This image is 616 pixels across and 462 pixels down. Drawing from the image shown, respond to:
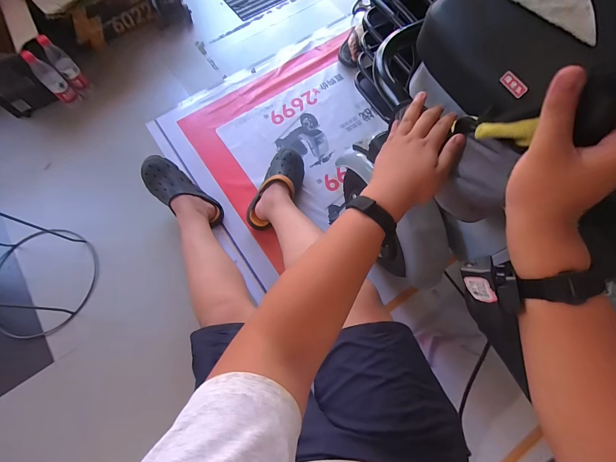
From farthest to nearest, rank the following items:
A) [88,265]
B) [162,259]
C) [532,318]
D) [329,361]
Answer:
[162,259] > [88,265] > [329,361] > [532,318]

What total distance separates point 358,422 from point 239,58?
4.993 feet

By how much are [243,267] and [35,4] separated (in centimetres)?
135.3

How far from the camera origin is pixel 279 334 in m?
0.286

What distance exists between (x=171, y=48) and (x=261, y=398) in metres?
1.760

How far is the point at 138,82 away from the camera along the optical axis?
59.39 inches

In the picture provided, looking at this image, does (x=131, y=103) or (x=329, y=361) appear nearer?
(x=329, y=361)

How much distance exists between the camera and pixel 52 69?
3.871 feet

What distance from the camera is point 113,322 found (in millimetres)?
1123

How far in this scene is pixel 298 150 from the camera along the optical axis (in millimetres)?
1188

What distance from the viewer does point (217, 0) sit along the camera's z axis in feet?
5.201

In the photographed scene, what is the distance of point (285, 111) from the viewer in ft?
4.124

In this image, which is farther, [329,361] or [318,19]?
[318,19]

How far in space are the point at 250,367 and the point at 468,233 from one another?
0.562m

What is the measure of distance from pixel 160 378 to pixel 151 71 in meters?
1.512

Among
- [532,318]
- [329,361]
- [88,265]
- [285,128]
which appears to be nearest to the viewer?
[532,318]

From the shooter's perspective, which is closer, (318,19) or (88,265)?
(88,265)

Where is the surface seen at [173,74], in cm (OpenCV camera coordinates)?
(-65.2, -75.8, 143.0)

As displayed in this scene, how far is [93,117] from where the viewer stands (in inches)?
54.89

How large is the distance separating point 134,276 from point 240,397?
1.166 m

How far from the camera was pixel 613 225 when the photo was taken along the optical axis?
783mm

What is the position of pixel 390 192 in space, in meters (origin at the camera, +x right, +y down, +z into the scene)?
(0.101, -0.048, 0.364)

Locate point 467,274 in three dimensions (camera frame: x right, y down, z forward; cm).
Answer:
(16.6, 4.5, 30.7)
